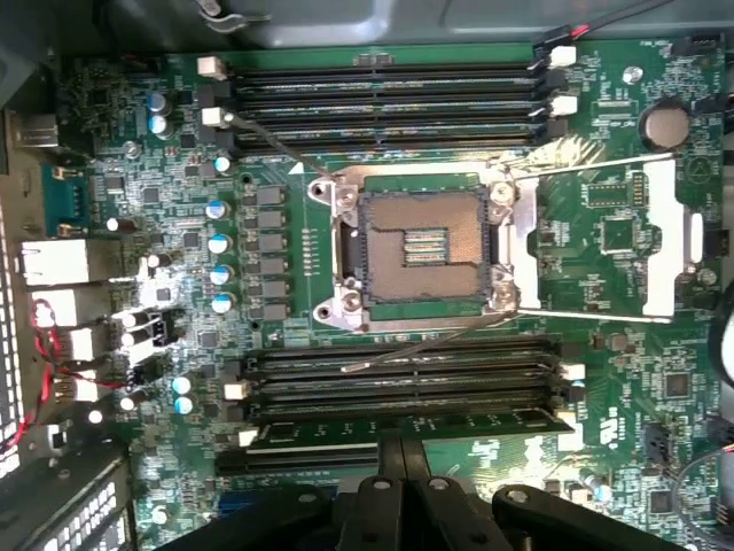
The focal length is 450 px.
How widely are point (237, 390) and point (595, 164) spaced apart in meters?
0.189

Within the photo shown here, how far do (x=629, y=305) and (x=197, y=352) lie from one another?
20.5 cm

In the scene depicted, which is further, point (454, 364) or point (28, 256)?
point (454, 364)

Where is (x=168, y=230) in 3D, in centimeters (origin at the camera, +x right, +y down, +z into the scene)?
(-9.0, -2.3, 20.4)

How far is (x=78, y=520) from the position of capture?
17.2 centimetres

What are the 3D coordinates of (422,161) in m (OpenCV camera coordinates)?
(0.026, -0.055, 0.206)

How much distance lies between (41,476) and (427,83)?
9.08 inches

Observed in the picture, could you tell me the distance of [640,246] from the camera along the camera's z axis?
0.694ft

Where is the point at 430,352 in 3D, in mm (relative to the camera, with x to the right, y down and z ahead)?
(30, 34, 211)

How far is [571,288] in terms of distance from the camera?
0.697 ft

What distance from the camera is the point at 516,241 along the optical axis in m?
0.201

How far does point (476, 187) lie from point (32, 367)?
201mm

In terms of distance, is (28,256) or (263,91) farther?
(263,91)

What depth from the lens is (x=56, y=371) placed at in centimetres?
19.0

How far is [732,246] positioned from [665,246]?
0.080 metres

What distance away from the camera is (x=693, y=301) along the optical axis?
0.213 m

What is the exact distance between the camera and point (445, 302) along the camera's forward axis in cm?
20.9

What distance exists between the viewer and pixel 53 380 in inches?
7.42

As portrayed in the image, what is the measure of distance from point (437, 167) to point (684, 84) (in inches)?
4.75

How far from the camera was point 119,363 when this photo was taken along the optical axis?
0.208 metres
